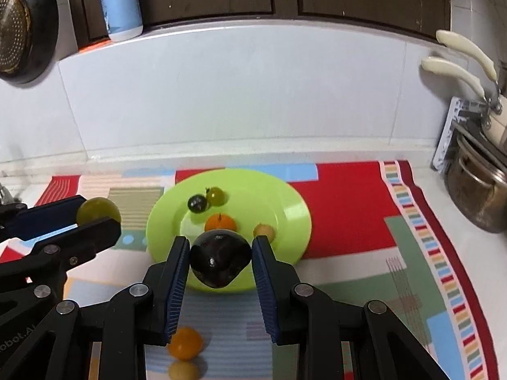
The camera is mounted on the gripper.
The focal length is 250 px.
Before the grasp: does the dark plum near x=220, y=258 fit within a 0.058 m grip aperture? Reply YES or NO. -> YES.
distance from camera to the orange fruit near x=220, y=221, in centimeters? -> 29.4 cm.
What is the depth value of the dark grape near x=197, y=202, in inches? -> 13.5 in.
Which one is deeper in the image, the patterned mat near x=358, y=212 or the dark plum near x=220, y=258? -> The patterned mat.
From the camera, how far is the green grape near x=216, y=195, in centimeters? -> 35.3 cm.
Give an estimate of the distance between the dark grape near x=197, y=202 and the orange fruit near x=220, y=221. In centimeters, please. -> 6.2 cm.
